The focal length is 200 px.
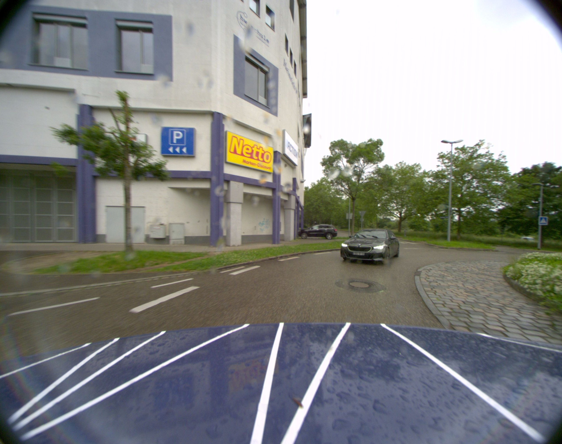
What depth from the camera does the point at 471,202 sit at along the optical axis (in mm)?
23058

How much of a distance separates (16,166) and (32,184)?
194cm

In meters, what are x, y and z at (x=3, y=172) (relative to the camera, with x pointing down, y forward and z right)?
(-3.16, 12.07, -17.06)

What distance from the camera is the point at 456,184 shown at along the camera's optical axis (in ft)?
76.7

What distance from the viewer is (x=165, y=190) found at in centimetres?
1144

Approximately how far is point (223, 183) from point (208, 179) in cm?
89

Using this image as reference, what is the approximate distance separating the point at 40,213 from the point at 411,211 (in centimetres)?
4405

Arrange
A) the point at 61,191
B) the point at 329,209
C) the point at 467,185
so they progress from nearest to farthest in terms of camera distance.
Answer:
1. the point at 61,191
2. the point at 467,185
3. the point at 329,209

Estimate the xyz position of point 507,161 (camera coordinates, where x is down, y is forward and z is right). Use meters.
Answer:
(-7.19, 22.76, 25.96)

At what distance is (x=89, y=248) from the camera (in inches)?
390

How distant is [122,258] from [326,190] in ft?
152

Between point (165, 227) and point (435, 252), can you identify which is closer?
point (165, 227)

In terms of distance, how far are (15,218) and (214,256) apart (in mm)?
13688

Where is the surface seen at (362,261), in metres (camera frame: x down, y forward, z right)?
(1.69, 9.02, 3.68)

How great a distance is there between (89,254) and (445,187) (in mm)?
37985

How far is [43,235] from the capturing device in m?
12.6

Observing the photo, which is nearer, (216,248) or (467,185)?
(216,248)

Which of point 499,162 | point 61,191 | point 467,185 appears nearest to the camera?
point 61,191

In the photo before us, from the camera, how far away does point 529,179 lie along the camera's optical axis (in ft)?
76.8

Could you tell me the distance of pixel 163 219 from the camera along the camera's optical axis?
1149cm

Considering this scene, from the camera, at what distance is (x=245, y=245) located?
564 inches

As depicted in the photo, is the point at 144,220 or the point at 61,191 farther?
the point at 61,191

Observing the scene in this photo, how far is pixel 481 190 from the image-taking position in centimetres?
2506
